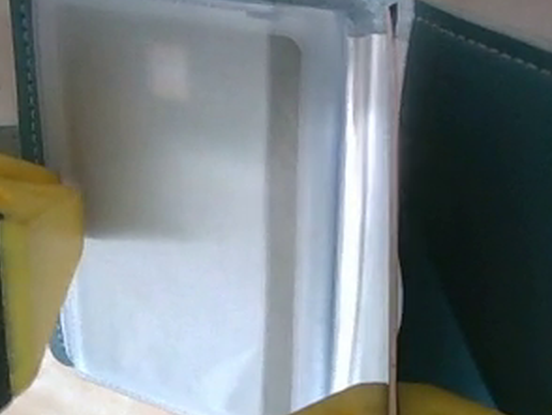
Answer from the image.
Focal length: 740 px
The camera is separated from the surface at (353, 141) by 14 cm.
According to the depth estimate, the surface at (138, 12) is 15 cm from the camera.
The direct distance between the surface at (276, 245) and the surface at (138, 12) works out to 5 cm.
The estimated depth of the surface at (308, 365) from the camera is 16 cm.
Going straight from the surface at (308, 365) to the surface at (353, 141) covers 5 cm.
